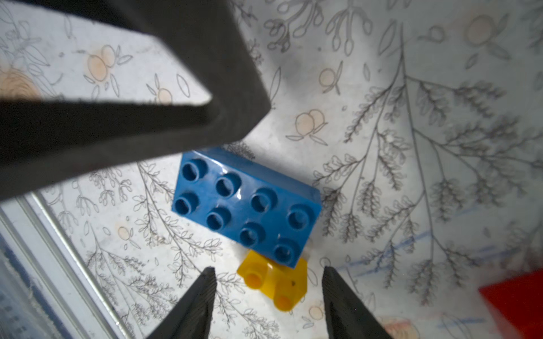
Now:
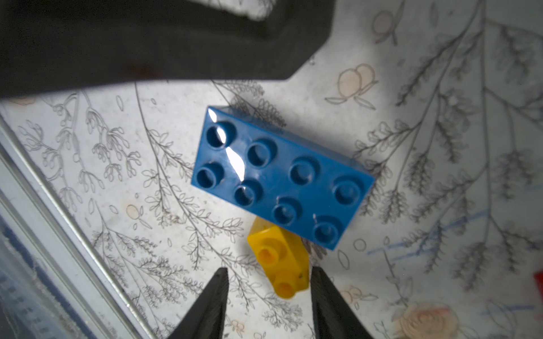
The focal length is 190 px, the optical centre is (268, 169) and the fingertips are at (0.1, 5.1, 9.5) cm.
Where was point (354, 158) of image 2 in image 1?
[313, 186]
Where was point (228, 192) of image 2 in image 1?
[202, 217]
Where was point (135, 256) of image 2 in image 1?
[125, 275]
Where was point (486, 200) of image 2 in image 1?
[427, 222]
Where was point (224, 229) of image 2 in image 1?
[205, 249]
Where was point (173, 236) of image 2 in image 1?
[160, 256]
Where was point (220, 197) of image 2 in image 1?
[196, 222]
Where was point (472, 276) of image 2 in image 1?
[426, 291]
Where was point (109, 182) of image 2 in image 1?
[103, 206]
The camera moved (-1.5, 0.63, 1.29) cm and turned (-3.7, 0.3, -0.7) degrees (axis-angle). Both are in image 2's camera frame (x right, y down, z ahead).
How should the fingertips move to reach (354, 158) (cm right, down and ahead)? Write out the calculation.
Same point in image 1: (313, 186)
Lens distortion: small
Without the rotation = (313, 186) rotated by (3.7, -0.3, 0.7) degrees = (312, 174)
Disparity in x = 312 - 354 = -42 px
Pixels from centre = 312 - 268 = 44 px
Depth = (focal length * move right - pixels from centre * move ahead) / disparity = (190 * (-1.5) - 44 * 1.29) / (-42) = (-285 - 56.76) / (-42) = -341.76 / (-42) = 8.1 cm
Right of the camera = (x - centre x) * depth / focal length = (354 - 268) * 8.1 / 190 = 3.7 cm
Down from the camera = (y - centre y) * depth / focal length = (158 - 169) * 8.1 / 190 = -0.5 cm
From the fingertips = (right, down, depth) - fingertips = (3.7, -0.5, 8.1) - (0.1, 5.1, 9.5) = (3.6, -5.6, -1.4) cm
Between the fingers? no
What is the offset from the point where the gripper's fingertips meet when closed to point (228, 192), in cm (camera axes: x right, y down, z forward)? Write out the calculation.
Same point in image 1: (202, 217)
Lens distortion: small
Without the rotation = (202, 217) rotated by (3.7, -0.3, 0.7) degrees = (201, 203)
Disparity in x = 201 - 228 = -27 px
Pixels from centre = 201 - 268 = -67 px
Depth = (focal length * move right - pixels from centre * move ahead) / disparity = (190 * (-1.5) - (-67) * 1.29) / (-27) = (-285 - (-86.43)) / (-27) = -198.57 / (-27) = 7.4 cm
Right of the camera = (x - centre x) * depth / focal length = (228 - 268) * 7.4 / 190 = -1.6 cm
Down from the camera = (y - centre y) * depth / focal length = (192 - 169) * 7.4 / 190 = 0.9 cm
From the fingertips = (right, down, depth) - fingertips = (-1.6, 0.9, 7.4) - (0.1, 5.1, 9.5) = (-1.7, -4.2, -2.1) cm
Between the fingers? no
